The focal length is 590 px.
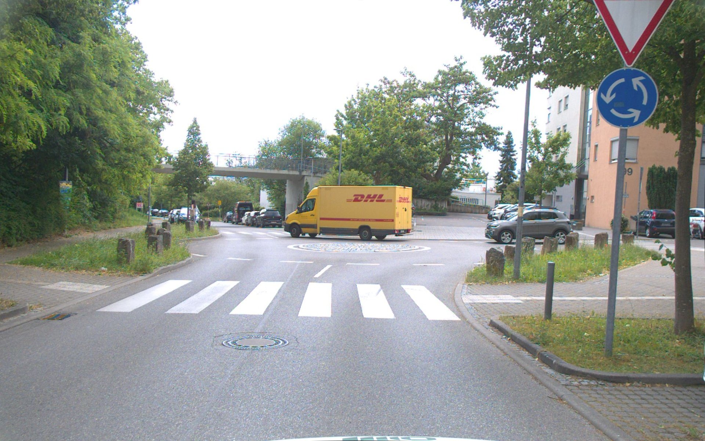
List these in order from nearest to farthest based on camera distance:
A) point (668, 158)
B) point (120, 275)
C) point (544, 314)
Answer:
1. point (544, 314)
2. point (120, 275)
3. point (668, 158)

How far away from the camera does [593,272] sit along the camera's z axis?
1505cm

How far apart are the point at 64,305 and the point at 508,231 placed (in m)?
22.5

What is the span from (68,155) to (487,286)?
1314cm

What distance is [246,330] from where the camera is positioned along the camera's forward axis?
767cm

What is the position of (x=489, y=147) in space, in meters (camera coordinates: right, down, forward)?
(14.60, -7.39, 65.84)

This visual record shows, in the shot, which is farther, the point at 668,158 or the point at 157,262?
the point at 668,158

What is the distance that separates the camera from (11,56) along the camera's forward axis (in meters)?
8.15

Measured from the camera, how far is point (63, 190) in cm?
2249

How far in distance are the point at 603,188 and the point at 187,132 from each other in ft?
102

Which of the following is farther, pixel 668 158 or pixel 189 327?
pixel 668 158

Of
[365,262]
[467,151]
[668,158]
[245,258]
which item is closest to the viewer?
[365,262]

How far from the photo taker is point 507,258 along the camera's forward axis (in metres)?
15.6

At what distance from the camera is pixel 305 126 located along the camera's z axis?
7183 cm

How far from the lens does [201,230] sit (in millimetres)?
29077

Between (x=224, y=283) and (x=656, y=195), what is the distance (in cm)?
3273

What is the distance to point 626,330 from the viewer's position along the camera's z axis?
721 cm

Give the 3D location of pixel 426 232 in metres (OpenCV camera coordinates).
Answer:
(4.17, 0.89, 36.50)

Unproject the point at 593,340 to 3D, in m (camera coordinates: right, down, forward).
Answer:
(2.69, 1.34, 6.76)

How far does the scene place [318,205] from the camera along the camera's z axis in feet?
104

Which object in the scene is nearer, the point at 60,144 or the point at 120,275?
the point at 120,275

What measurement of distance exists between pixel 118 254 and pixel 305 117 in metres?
58.5

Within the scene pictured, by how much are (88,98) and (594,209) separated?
4178cm
